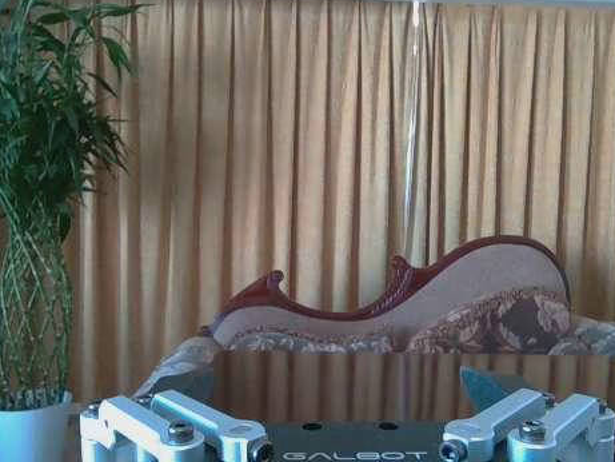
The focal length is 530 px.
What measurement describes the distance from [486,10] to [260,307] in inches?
82.29

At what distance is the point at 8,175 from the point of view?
2.092 meters

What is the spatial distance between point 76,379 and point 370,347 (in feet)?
5.624

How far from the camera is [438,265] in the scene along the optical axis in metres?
2.407

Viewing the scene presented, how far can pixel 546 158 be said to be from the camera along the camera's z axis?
296.9 centimetres

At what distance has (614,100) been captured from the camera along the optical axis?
9.728ft

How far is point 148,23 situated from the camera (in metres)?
2.871

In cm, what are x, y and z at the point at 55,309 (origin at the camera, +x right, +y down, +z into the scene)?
(-115.0, 35.8, 237.9)

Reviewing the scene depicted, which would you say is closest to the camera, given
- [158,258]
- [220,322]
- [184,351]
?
[184,351]

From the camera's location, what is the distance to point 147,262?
287.9cm

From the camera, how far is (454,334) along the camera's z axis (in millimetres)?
2118

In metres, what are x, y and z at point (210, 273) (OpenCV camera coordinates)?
(-0.539, 0.236, 2.907)

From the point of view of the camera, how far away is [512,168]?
2.978m

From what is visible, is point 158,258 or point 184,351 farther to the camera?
point 158,258

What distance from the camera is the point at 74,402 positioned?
280.8 centimetres

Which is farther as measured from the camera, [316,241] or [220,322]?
[316,241]

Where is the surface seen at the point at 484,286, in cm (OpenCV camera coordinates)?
(78.5, 24.7, 230.6)

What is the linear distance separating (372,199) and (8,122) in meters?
1.757

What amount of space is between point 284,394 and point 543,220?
2.512m

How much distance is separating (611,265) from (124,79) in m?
2.900

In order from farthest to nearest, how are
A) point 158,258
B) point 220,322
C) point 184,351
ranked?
1. point 158,258
2. point 220,322
3. point 184,351

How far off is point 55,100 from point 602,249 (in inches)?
113.98

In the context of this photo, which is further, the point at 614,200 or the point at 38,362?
the point at 614,200
